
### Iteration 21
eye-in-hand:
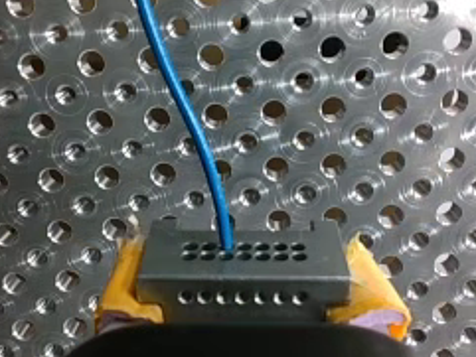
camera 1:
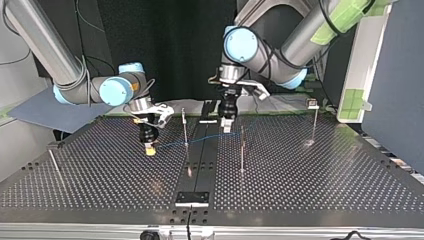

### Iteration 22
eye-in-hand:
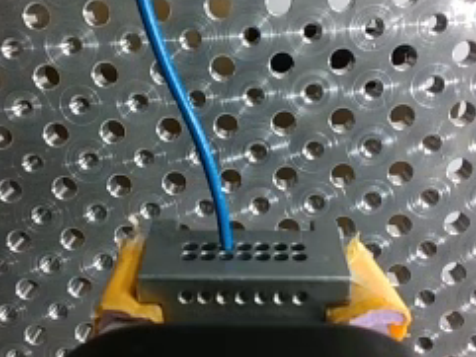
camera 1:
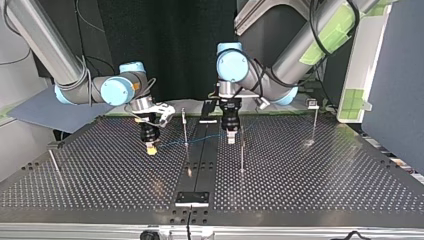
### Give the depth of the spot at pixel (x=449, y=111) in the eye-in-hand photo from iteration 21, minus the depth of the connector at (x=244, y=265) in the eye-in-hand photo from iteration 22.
8.5 centimeters

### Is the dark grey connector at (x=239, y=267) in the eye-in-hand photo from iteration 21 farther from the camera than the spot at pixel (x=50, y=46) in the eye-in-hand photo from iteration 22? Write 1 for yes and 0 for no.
0

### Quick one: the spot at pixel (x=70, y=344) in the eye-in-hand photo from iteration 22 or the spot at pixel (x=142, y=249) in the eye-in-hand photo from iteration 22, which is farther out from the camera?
The spot at pixel (x=70, y=344) in the eye-in-hand photo from iteration 22

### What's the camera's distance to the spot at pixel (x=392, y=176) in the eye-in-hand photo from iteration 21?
20.9 centimeters

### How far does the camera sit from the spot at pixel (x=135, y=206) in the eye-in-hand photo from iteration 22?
21.7 centimeters

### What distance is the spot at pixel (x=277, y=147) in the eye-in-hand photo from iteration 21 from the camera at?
20.6 centimeters

